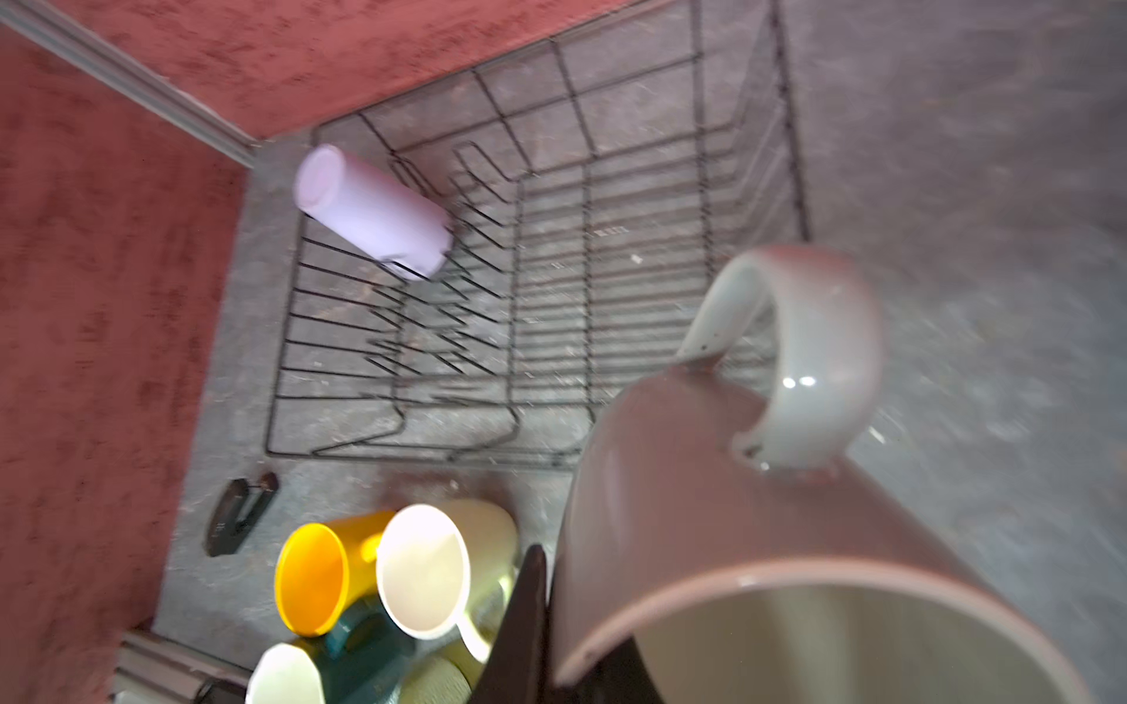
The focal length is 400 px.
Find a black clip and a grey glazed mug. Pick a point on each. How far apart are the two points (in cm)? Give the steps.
Black clip: pixel (229, 531), depth ~ 48.1 cm
Grey glazed mug: pixel (737, 553), depth ~ 5.3 cm
Gap in the image plane ~ 46.4 cm
Depth gap = 48.1 - 5.3 = 42.8 cm
Total distance = sqrt(gap in the image plane**2 + depth gap**2) = sqrt(46.4**2 + 42.8**2) = 63.1 cm
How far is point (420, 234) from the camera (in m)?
0.408
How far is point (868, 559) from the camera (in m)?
0.051
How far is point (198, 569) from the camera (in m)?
0.526
